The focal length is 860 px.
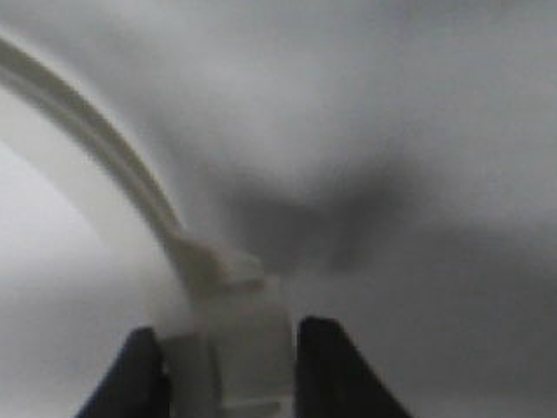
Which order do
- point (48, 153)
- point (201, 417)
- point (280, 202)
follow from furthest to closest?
1. point (280, 202)
2. point (48, 153)
3. point (201, 417)

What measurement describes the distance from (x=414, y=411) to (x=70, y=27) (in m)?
0.083

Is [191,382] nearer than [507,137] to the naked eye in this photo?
Yes

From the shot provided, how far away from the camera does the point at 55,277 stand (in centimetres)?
14.0

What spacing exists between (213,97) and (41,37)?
0.028m

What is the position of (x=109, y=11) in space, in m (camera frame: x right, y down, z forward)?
(-0.026, -0.030, 0.127)

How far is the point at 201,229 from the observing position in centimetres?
13.7

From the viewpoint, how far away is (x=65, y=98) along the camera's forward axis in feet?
0.404

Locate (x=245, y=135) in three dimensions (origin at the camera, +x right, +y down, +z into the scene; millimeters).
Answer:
(-5, -11, 133)

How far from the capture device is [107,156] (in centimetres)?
12.1

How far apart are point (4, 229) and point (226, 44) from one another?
4.7 centimetres

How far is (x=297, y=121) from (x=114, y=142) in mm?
28

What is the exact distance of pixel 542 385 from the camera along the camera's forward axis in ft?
0.475

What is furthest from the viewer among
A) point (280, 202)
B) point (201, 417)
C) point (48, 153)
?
point (280, 202)

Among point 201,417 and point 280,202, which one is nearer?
point 201,417

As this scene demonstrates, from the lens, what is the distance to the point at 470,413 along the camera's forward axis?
0.480 ft

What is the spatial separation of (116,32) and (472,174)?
2.32 inches

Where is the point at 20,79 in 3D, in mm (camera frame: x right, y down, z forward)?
(-36, -18, 117)

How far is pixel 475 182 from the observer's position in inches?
5.32

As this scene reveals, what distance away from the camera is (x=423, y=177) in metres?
0.135

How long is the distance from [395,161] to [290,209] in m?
0.018

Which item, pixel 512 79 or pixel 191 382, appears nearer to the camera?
pixel 191 382

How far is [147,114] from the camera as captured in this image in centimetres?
13.2
